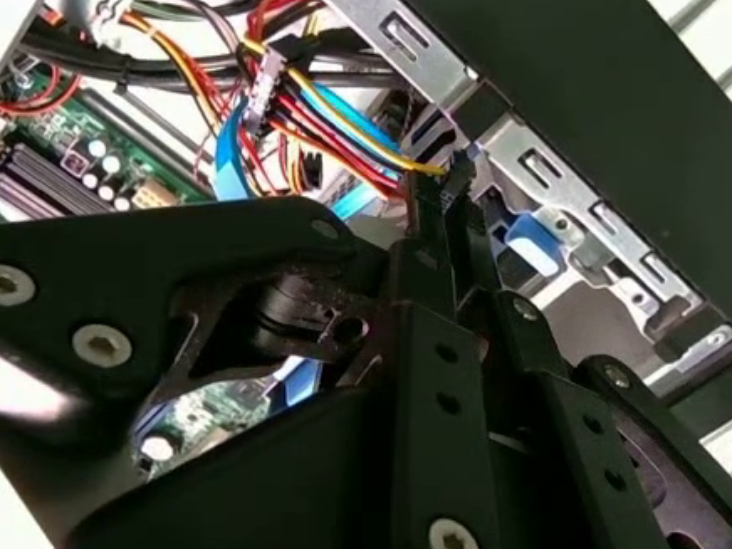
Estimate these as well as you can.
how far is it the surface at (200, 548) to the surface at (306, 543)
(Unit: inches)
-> 0.4in
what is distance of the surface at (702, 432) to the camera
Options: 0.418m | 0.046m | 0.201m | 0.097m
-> 0.201m
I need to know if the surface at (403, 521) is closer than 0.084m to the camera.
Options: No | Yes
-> Yes
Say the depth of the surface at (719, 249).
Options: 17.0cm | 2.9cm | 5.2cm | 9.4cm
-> 17.0cm
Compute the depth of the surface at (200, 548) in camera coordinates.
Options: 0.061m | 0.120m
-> 0.061m
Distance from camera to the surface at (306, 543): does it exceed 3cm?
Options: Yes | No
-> Yes
